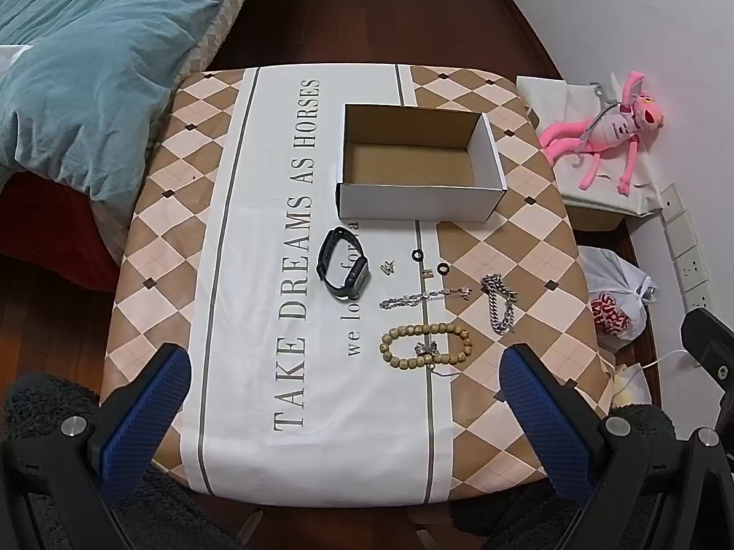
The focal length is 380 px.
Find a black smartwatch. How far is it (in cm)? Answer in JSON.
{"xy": [351, 288], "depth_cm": 36.8}
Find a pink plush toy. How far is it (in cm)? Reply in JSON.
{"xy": [638, 116], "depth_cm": 67.8}
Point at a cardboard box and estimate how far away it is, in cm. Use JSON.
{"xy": [409, 163], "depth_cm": 47.3}
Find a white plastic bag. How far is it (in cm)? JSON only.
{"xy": [610, 274], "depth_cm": 71.6}
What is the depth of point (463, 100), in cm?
53.7
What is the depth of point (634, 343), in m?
0.763
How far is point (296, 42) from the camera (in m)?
1.313
